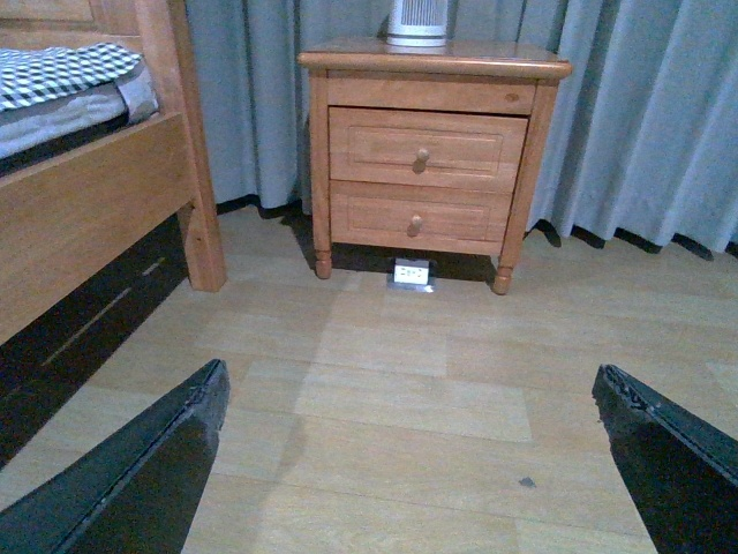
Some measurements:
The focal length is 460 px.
Camera-to-surface at [700, 387] range in m? Format: JSON
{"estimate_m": 0.818}

Camera-to-bed at [82, 196] range in m? Format: JSON
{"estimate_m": 0.604}

Camera-to-surface at [657, 397] range in m? Format: JSON
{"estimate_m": 0.086}

